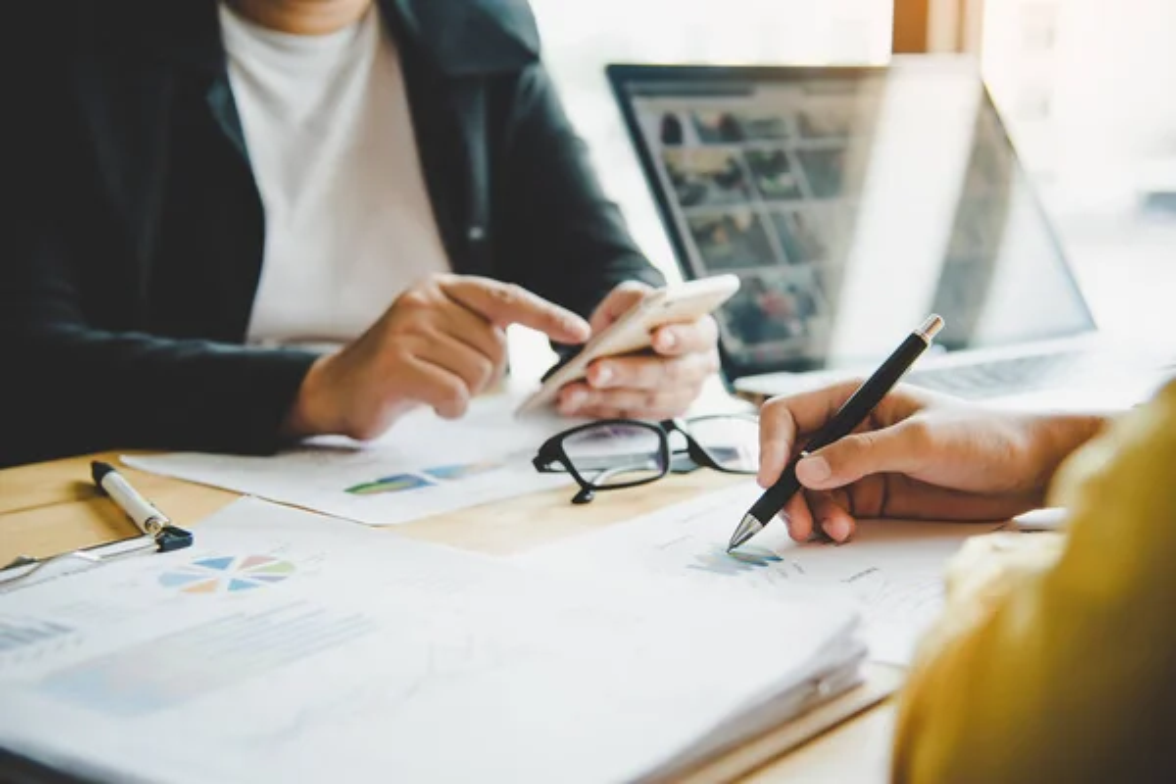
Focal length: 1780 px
(1) How far from the white smartphone at (x=637, y=330) is the black pen at (x=839, y=428)? (in millimeters) Tell me briefly.
Solution: They're about 217 mm apart.
(2) How far does the white smartphone at (x=637, y=330) lie from the point of view of this shot? (in millimeters) Tell me briefly.
Solution: The white smartphone at (x=637, y=330) sits about 1023 mm away.
(3) What's the z-distance of the black pen at (x=839, y=428) from the camera? (in millimeters) Tell me briefly.
Solution: Approximately 832 mm.
